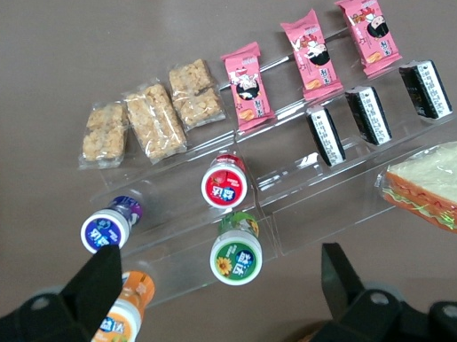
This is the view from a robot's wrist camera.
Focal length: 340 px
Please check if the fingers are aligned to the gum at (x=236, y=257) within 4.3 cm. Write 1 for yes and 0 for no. 0
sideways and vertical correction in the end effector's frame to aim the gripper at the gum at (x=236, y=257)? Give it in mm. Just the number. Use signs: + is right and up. -1, -106
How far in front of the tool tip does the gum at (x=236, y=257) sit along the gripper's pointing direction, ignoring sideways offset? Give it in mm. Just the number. 191
